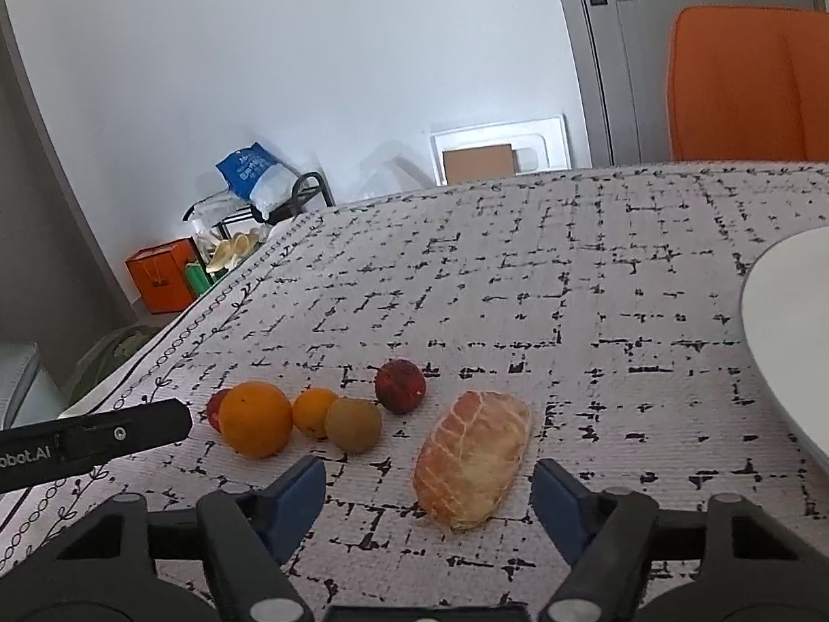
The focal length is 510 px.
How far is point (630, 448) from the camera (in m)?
0.19
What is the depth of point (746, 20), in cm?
51.4
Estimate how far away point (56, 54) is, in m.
1.74
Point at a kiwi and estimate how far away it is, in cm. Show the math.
Location: (351, 425)
Edges: (325, 423), (381, 430)
Size in pixels = √((381 − 325)² + (430 − 423)²) = 56 px
Physical size ≈ 2.6 cm
Depth = focal length × physical size ÷ size in pixels = 510 × 2.6 ÷ 56 = 23.7 cm
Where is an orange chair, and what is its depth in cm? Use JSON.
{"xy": [801, 86], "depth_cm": 52.0}
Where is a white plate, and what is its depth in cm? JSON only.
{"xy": [821, 359], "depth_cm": 18.1}
